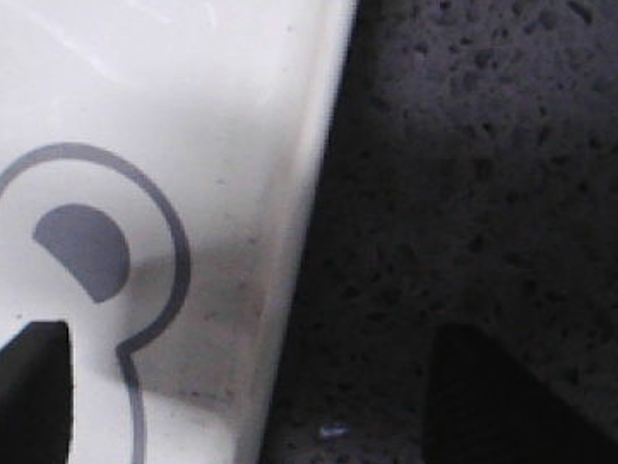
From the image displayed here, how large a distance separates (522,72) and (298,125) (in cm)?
3.2

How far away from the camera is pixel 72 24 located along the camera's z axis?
126 mm

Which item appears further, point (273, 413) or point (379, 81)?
point (273, 413)

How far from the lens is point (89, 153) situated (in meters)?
0.13

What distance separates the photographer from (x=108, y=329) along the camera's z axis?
141 millimetres

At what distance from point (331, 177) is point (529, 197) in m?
0.03

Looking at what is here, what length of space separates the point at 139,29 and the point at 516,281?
0.07 metres

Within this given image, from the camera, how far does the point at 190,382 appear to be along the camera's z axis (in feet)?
0.46

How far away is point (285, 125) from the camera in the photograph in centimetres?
12.4

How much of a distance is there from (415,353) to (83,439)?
0.200 feet

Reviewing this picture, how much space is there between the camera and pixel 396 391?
13.4 centimetres

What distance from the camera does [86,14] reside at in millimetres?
125

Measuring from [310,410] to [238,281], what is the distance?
0.02m

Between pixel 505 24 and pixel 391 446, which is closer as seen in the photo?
pixel 505 24

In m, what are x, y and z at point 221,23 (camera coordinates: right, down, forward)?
(-0.013, -0.030, 0.121)

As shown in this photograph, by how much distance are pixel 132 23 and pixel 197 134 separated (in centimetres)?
1.9

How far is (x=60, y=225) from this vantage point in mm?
137

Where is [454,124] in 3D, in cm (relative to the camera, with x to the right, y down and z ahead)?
(2.0, -1.5, 11.9)

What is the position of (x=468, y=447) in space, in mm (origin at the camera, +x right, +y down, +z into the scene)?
(19, 26, 104)

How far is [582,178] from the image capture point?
0.386 ft
